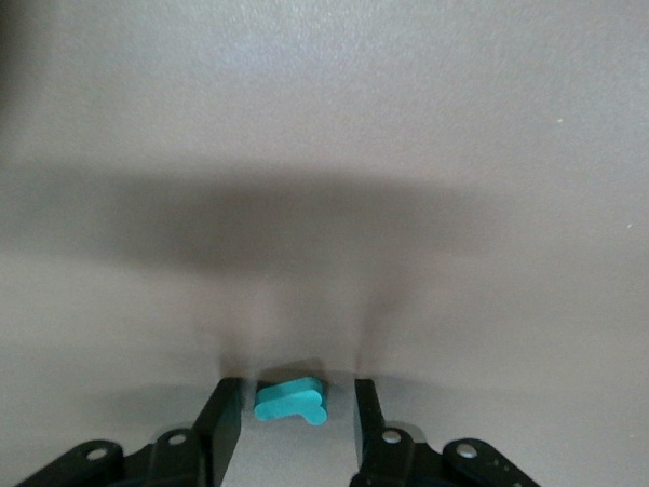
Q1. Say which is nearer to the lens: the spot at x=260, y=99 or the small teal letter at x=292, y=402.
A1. the spot at x=260, y=99

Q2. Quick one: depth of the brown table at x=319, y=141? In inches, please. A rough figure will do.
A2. around 5 inches

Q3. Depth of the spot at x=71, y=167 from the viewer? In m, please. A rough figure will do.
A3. around 0.12 metres

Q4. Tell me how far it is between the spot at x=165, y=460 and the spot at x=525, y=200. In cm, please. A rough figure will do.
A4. around 13 centimetres

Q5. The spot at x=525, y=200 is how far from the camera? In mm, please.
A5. around 140 millimetres

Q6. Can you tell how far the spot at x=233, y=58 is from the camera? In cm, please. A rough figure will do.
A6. around 12 centimetres

